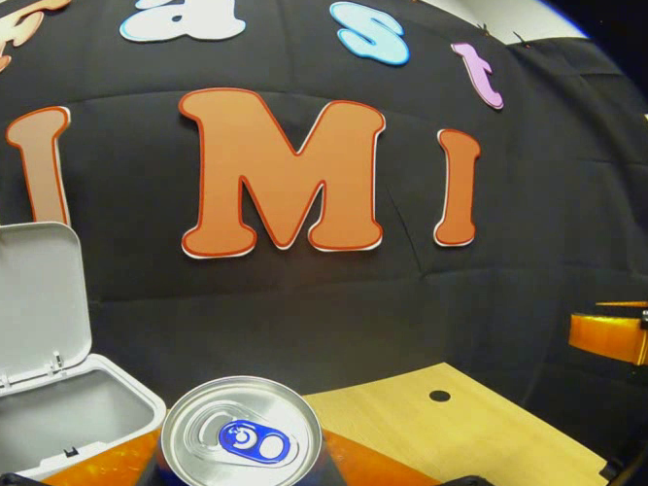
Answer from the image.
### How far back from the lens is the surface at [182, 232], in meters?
0.446 m

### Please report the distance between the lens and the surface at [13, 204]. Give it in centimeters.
30.7 cm

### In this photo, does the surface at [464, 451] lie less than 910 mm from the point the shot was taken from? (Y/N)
Y

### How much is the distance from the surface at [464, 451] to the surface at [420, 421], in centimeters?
14.3 cm

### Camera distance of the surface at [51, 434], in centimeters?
21.3 cm

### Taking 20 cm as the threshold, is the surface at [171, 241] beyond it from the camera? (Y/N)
Y

